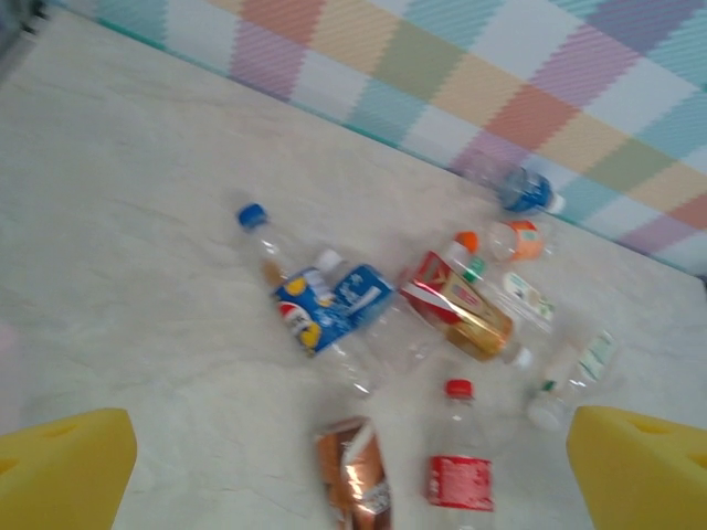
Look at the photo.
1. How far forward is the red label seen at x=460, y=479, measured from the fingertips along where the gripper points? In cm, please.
21.3 cm.
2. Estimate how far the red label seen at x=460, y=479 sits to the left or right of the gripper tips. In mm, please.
Maybe 108 mm right.
